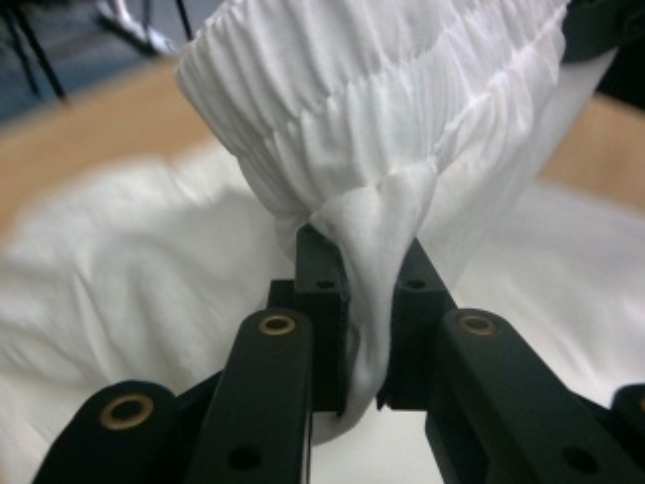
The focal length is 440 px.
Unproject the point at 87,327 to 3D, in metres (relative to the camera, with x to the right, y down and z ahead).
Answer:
(-0.136, 0.050, 0.249)

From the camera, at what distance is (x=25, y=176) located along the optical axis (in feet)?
1.150

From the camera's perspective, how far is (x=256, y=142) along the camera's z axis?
0.327 feet

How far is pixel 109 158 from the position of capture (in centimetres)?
36.8

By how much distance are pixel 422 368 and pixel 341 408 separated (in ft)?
0.058

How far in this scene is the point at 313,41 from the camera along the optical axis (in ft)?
0.288

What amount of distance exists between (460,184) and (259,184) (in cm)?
5.8

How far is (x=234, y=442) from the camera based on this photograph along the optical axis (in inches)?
2.02

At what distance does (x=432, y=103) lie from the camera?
0.101 m

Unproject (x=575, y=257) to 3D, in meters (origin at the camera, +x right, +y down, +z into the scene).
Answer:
(0.174, 0.010, 0.305)

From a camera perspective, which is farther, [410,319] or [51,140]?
[51,140]

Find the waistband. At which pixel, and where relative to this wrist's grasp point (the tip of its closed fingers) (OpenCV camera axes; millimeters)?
(388, 91), offset (7, -34, -19)

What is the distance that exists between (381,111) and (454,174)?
41 millimetres

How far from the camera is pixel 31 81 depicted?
140.4cm

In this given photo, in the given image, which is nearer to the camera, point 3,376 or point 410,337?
point 410,337

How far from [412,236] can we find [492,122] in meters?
0.059

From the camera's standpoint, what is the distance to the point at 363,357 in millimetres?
85

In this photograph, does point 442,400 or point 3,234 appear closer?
point 442,400
